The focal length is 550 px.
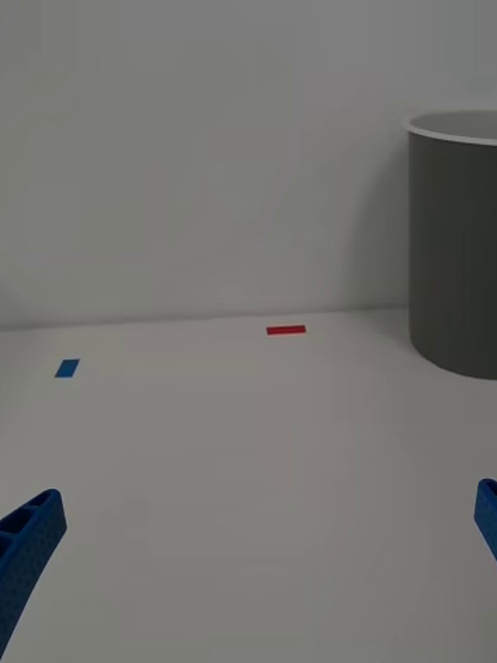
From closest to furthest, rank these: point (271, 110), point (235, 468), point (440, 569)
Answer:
point (440, 569) < point (235, 468) < point (271, 110)

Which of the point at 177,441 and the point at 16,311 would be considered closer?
the point at 177,441

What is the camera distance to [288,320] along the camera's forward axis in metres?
0.669

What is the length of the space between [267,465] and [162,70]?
1.293ft

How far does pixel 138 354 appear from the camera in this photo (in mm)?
615

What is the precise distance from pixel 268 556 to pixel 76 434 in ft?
0.723

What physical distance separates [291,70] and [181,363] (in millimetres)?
319

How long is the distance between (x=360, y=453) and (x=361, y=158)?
325mm

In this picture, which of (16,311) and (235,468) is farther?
(16,311)

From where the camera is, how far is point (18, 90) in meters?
0.559

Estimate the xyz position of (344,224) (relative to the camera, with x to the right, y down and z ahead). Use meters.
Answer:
(0.111, -0.123, 0.632)

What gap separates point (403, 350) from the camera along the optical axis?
59.4 cm

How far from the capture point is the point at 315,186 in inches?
24.02

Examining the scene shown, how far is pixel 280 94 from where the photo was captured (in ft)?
1.853

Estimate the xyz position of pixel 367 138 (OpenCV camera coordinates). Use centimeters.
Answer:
(12.7, -20.6, 58.8)

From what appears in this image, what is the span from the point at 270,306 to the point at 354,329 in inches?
4.26

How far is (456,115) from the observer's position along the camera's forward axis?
0.567 metres

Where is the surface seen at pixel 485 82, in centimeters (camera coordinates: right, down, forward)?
(24.5, -25.8, 56.2)

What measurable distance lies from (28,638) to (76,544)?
70mm

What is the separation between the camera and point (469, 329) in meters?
0.515

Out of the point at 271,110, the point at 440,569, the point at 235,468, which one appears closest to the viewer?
the point at 440,569

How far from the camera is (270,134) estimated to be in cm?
58.3

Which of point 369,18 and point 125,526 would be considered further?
point 369,18
